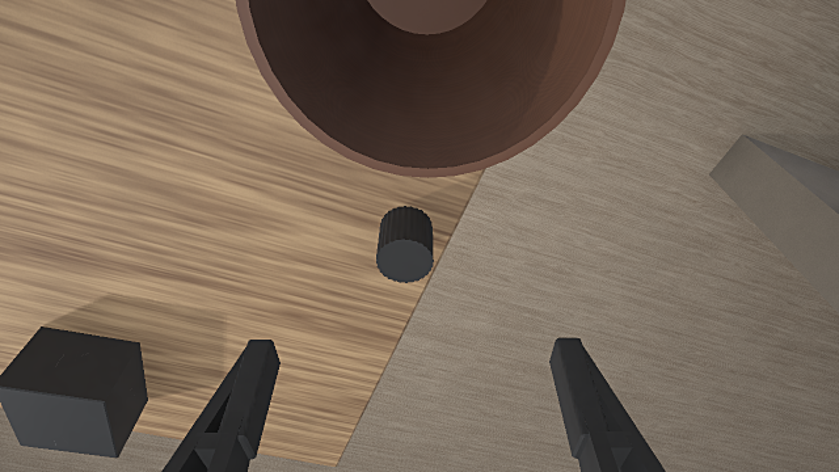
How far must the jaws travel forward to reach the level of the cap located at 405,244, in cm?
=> Something like 10.0 cm.
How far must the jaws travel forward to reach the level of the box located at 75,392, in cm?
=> Something like 8.2 cm.
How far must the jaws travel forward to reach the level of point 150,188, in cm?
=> Something like 13.1 cm.
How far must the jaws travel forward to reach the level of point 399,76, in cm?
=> Something like 9.2 cm.
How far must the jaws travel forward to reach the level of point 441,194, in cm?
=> Something like 13.0 cm.
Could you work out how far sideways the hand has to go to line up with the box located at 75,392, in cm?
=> Roughly 20.5 cm to the left for the box located at 75,392.
